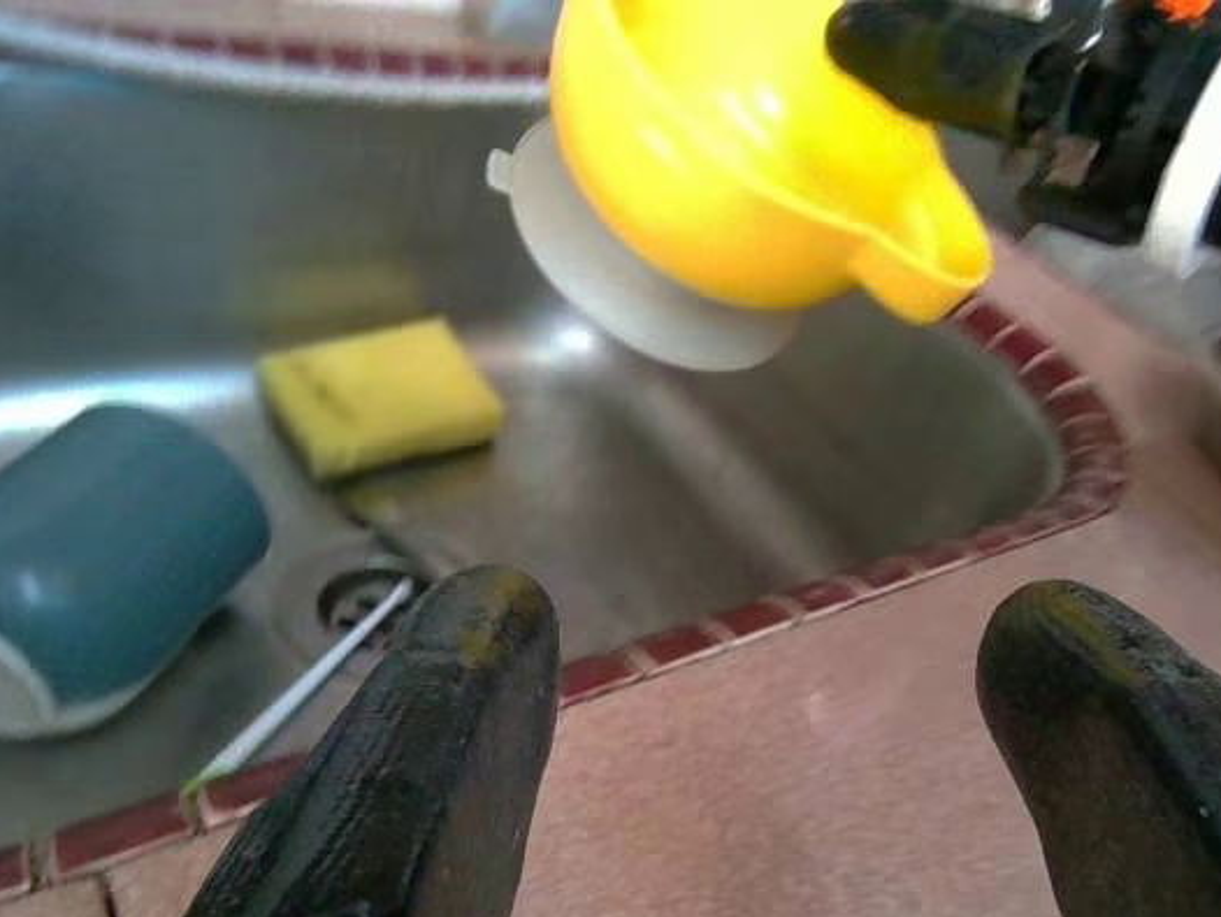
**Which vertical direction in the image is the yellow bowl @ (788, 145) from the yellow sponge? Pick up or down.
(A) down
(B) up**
B

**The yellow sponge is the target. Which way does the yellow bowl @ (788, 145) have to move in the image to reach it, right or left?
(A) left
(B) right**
A

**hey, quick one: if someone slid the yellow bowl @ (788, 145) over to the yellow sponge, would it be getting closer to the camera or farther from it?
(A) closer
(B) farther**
B

